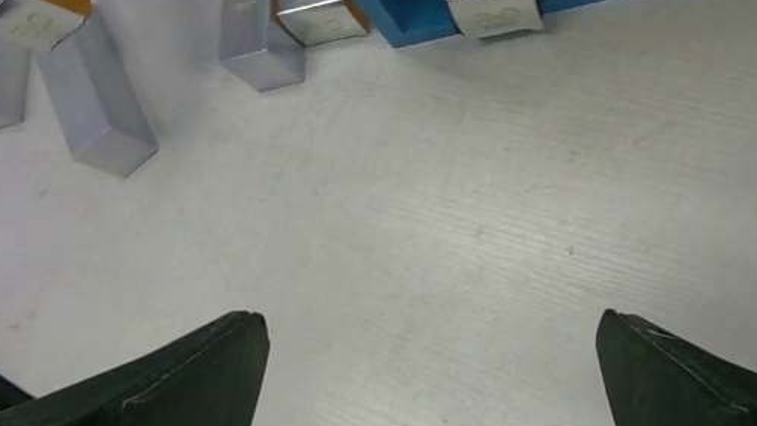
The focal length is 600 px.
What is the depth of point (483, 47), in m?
0.363
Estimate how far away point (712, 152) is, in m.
0.306
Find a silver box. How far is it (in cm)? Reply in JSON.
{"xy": [94, 100], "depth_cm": 40.8}
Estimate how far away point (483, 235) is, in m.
0.339
